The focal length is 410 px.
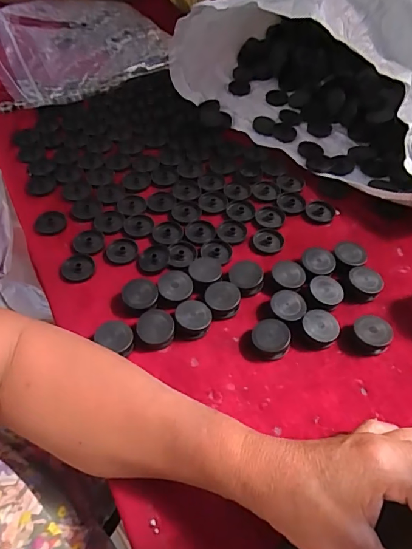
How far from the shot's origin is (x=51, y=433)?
0.926 ft

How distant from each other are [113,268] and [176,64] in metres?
0.33

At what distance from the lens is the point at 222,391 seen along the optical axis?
1.127 ft

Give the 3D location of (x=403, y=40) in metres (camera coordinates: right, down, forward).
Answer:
(0.209, -0.248, 0.430)

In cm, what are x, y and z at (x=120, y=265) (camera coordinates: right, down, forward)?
(-8.9, -0.9, 42.2)

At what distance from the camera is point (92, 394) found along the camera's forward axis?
27.4cm

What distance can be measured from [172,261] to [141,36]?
0.46 meters

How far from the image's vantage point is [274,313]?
370 mm

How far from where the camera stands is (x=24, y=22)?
0.59 meters

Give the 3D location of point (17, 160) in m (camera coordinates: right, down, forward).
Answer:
(-0.238, -0.144, 0.512)

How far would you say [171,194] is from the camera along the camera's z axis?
47.8cm

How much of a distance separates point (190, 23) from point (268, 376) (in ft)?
1.46

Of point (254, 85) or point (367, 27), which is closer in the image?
point (367, 27)

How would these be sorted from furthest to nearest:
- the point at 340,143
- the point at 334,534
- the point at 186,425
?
the point at 340,143 > the point at 186,425 > the point at 334,534

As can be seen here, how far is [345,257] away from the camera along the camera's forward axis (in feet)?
1.33

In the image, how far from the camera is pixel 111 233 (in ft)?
1.46

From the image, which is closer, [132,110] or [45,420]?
[45,420]

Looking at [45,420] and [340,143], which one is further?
[340,143]

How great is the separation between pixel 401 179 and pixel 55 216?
39.8 cm

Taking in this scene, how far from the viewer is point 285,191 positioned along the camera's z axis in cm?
47.8

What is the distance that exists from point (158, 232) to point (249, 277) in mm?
119

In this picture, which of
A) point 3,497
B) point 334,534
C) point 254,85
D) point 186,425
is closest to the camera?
point 334,534

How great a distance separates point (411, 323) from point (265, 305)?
13.8 cm
